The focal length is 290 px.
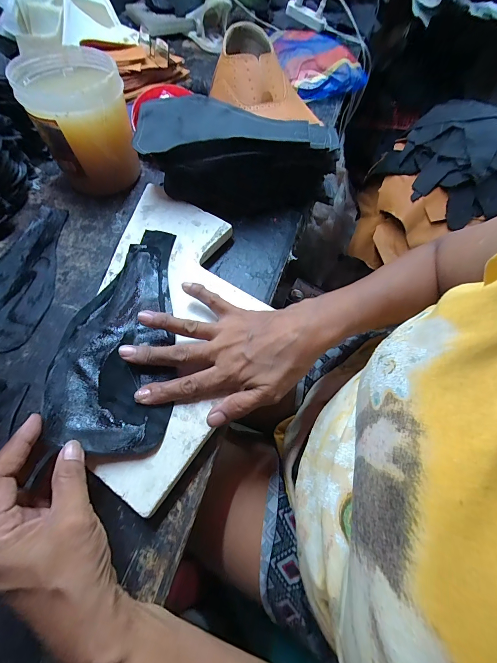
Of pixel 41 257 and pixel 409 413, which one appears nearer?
pixel 409 413

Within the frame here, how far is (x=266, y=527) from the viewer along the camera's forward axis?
11.81 inches

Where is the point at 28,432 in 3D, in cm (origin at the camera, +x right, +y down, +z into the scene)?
(-15.7, 7.2, 21.0)

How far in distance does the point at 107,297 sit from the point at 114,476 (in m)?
0.175

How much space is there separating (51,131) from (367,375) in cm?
44.2

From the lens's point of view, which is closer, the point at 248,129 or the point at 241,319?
the point at 241,319

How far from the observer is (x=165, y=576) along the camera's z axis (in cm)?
22.5

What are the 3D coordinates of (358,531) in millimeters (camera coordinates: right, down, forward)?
(59, 108, 158)

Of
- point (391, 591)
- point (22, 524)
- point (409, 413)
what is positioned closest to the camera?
point (391, 591)

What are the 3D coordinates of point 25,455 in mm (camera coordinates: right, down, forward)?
(-154, 86, 203)

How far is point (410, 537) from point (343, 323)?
0.166 meters

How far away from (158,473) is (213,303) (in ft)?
0.521

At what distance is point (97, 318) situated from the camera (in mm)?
294

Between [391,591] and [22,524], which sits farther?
[22,524]

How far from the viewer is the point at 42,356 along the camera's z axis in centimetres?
30.6

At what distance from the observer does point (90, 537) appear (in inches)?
7.23

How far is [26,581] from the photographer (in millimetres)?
164

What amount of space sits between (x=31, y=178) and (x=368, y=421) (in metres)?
0.551

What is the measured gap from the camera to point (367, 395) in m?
0.194

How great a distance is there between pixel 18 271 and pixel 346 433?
40.6cm

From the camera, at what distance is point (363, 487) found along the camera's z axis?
0.165 m

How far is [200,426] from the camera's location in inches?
10.18

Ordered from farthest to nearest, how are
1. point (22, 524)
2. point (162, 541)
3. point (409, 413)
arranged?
point (162, 541)
point (22, 524)
point (409, 413)
